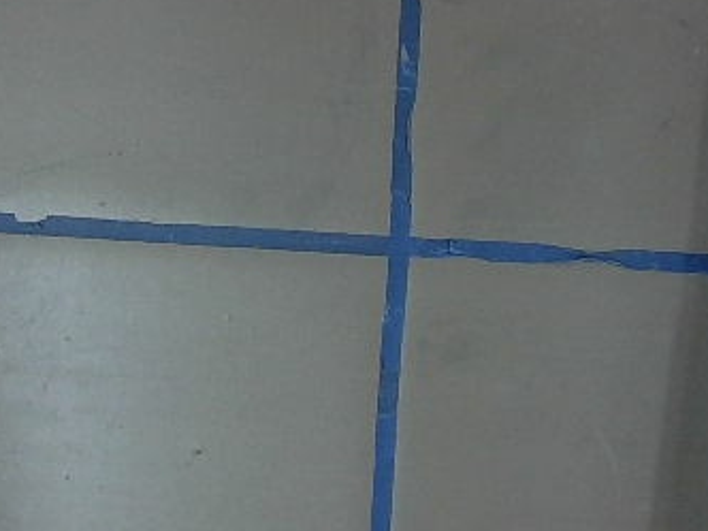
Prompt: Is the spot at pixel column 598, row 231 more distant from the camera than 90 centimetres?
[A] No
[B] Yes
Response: A

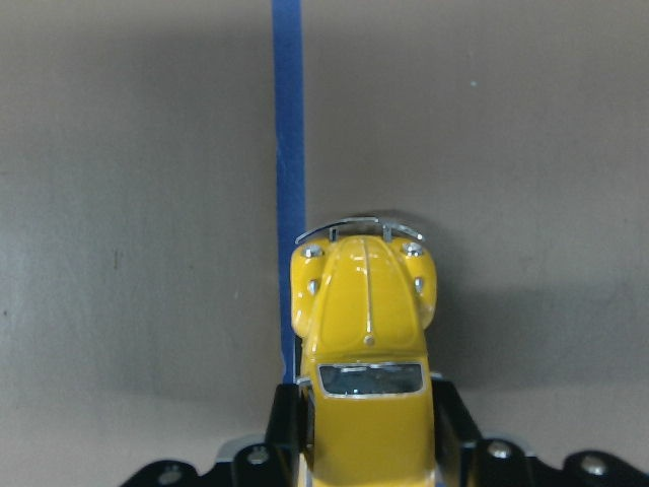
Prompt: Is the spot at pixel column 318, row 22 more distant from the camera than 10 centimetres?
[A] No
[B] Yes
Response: B

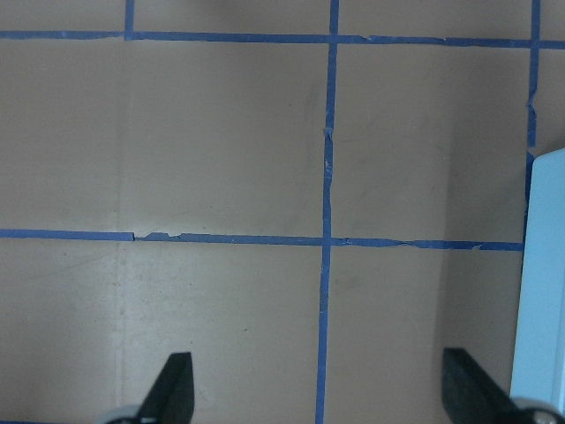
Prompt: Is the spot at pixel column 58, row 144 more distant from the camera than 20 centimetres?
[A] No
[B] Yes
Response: B

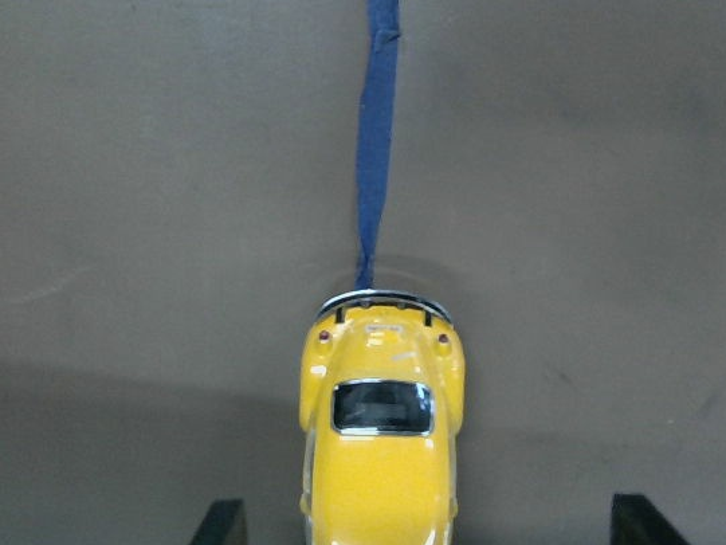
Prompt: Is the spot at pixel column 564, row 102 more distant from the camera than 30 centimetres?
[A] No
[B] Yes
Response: A

